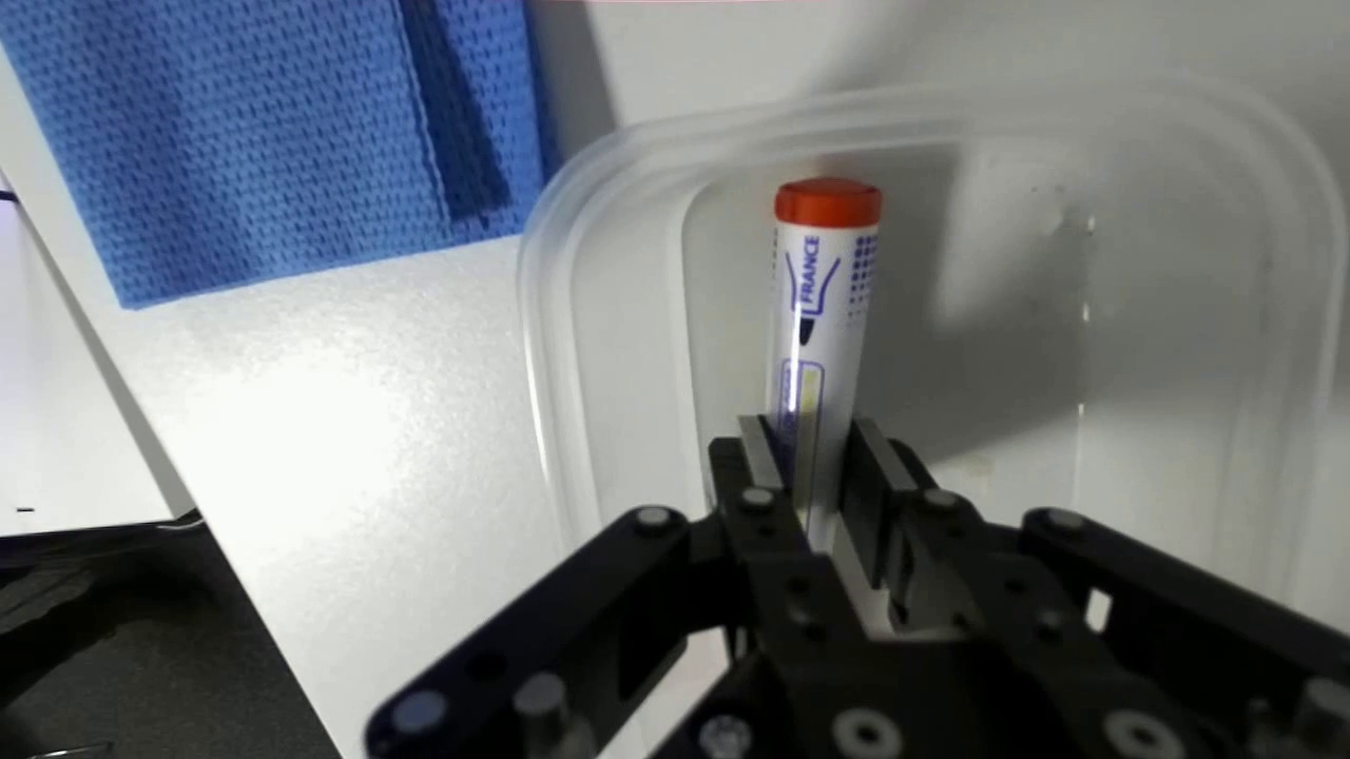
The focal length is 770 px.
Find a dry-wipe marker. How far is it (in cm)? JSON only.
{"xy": [827, 209], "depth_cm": 13.6}
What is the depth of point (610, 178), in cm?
17.5
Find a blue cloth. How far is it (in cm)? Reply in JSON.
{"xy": [292, 135], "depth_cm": 18.0}
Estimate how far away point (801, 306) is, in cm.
14.5
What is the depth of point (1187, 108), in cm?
14.4
